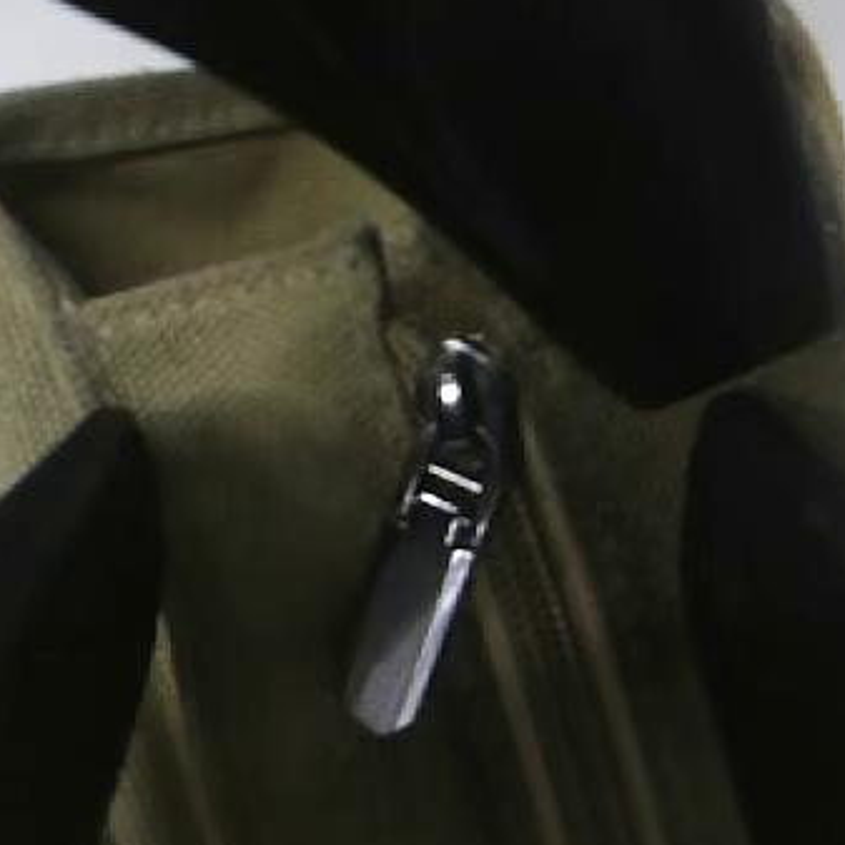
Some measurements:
Operator: Quick one: gripper-relative move to the bag near (x=312, y=377), all three components?
Robot: left by 1.3 centimeters / up by 0.6 centimeters / forward by 1.7 centimeters
